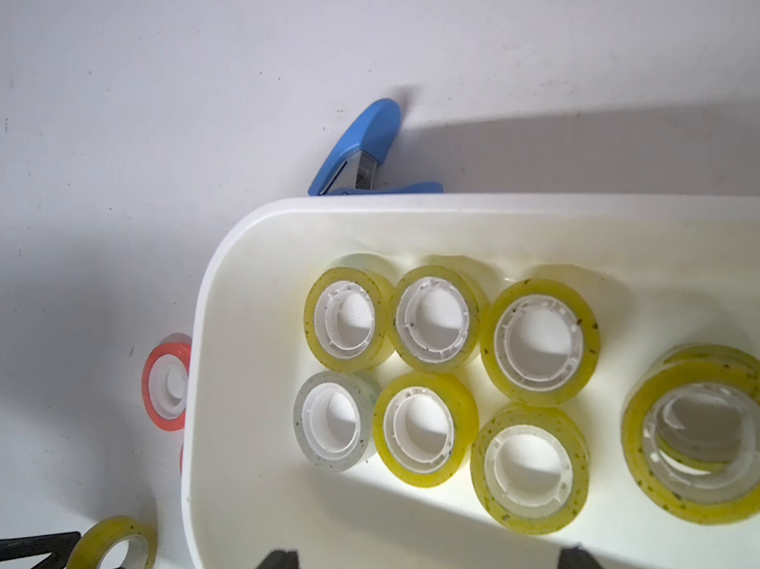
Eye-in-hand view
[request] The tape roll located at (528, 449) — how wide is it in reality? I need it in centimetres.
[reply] 4.7cm
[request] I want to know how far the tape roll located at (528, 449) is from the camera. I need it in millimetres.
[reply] 189mm
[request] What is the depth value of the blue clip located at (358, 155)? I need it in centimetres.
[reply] 20.4cm
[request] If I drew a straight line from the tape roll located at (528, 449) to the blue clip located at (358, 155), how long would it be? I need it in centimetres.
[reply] 15.3cm
